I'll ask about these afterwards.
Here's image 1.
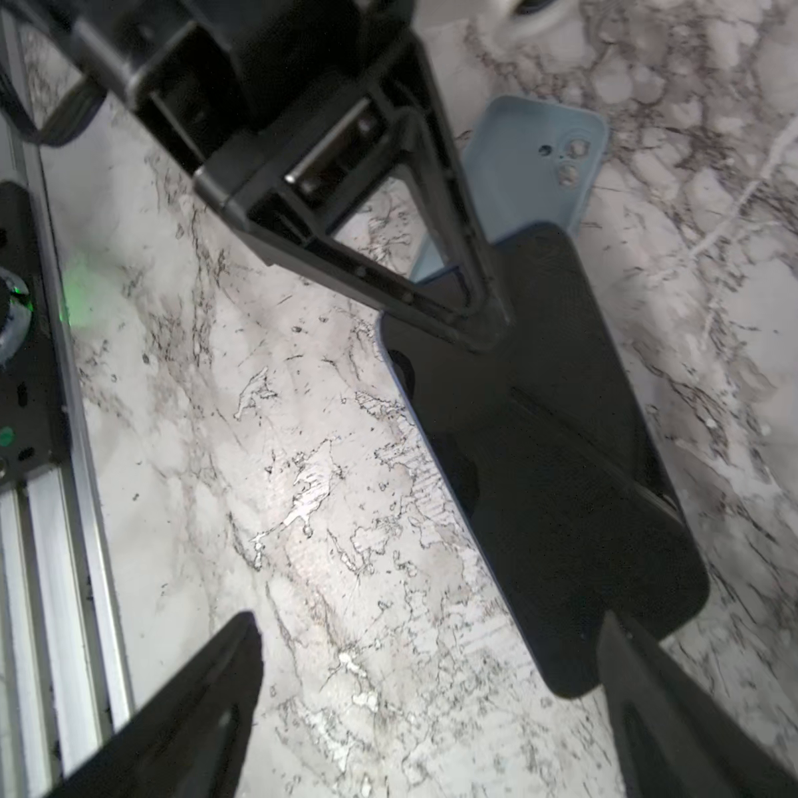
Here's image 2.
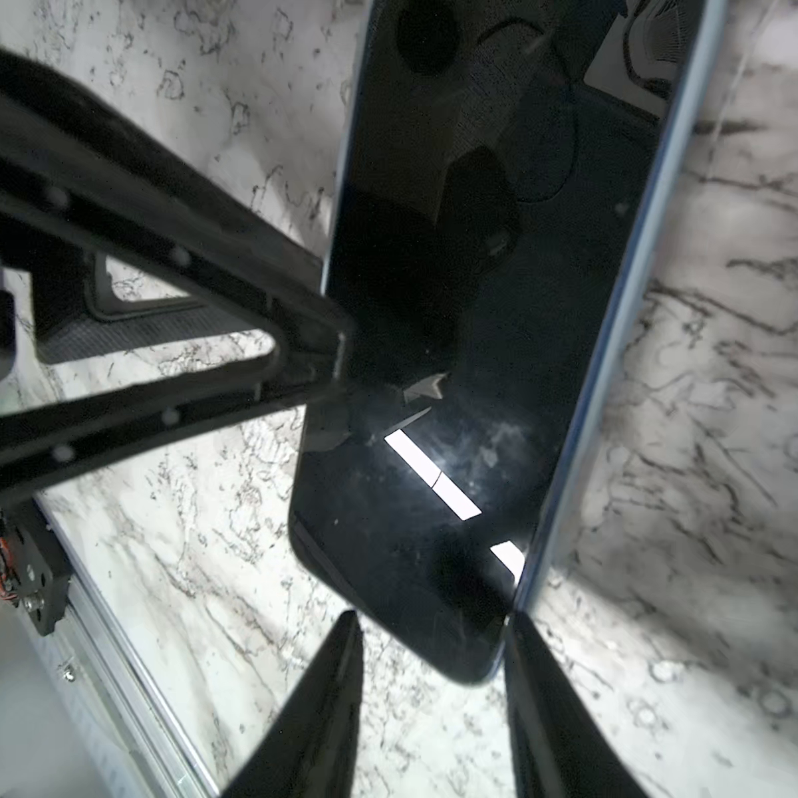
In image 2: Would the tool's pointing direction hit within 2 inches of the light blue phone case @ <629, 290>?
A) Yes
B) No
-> B) No
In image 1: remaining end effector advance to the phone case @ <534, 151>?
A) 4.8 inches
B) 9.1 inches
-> B) 9.1 inches
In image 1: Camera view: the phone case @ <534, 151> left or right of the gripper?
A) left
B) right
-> B) right
